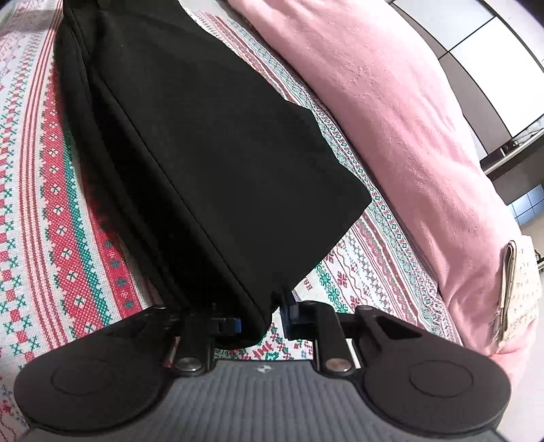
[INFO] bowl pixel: not visible
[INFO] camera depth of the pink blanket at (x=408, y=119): 0.363 m
